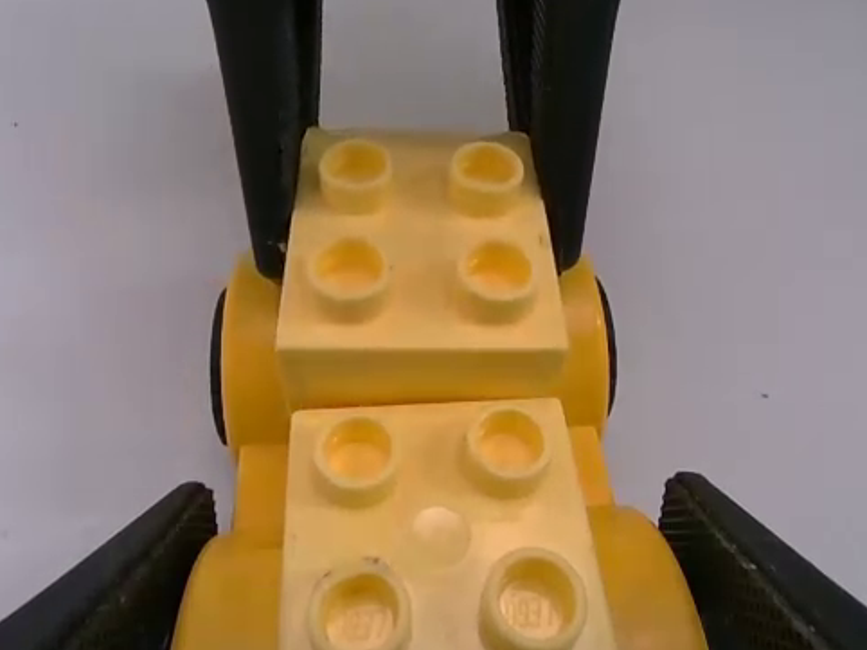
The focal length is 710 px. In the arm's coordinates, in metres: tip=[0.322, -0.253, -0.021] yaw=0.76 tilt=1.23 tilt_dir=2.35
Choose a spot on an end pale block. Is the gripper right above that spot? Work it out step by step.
End pale block: pixel (418, 220)
Spot straight below the gripper: (439, 519)
Gap right in the picture: about -0.002 m
Gap up in the picture: about 0.028 m
Picture right, in the arm's axes = (cos(yaw), sin(yaw)) = (cos(0.76), sin(0.76)) = (0.725, 0.689)
Picture up, in the arm's axes = (-sin(yaw), cos(yaw)) = (-0.689, 0.725)
Move = gap right * picture right + gap up * picture up = -0.002 * (0.725, 0.689) + 0.028 * (-0.689, 0.725) = (-0.021, 0.019) m
Target = tip + move = (0.322, -0.253) + (-0.021, 0.019) = (0.301, -0.234) m
Distance to move = sqrt((-0.021)^2 + 0.019^2) = 0.028 m
Lined up (within 0.02 m)? 0.028 >= 0.02, so no
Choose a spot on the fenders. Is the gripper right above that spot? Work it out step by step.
Fenders: pixel (227, 629)
Spot straight below the gripper: (439, 519)
Gap right in the picture: about -0.020 m
Gap up in the picture: about -0.020 m
Picture right, in the arm's axes = (cos(yaw), sin(yaw)) = (cos(0.76), sin(0.76)) = (0.725, 0.689)
Picture up, in the arm's axes = (-sin(yaw), cos(yaw)) = (-0.689, 0.725)
Move = gap right * picture right + gap up * picture up = -0.020 * (0.725, 0.689) + (-0.020) * (-0.689, 0.725) = (-0.001, -0.028) m
Target = tip + move = (0.322, -0.253) + (-0.001, -0.028) = (0.321, -0.281) m
Distance to move = sqrt((-0.001)^2 + (-0.028)^2) = 0.028 m
Lined up (within 0.02 m)? 0.028 >= 0.02, so no
